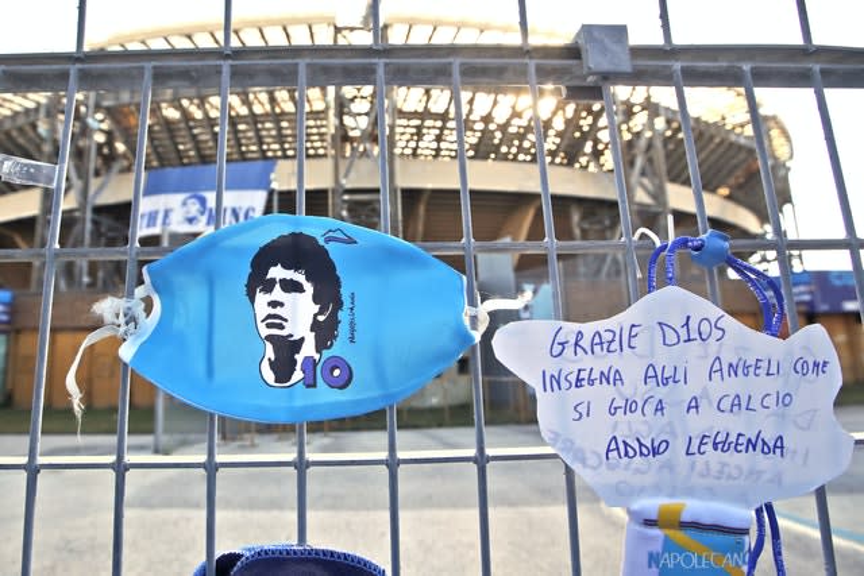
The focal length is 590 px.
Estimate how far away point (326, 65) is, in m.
0.429
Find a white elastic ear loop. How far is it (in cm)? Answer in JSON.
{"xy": [114, 325], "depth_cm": 36.6}
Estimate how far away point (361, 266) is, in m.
0.384
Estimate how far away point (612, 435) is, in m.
0.348
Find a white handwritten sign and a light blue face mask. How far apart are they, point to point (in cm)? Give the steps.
White handwritten sign: at (682, 402), depth ~ 35.3 cm
Light blue face mask: at (293, 320), depth ~ 37.3 cm
Difference across the image ~ 24.1 cm
Depth difference = 37.3 - 35.3 = 2.0 cm
Total distance = sqrt(difference across the image**2 + depth difference**2) = sqrt(24.1**2 + 2.0**2) = 24.2 cm
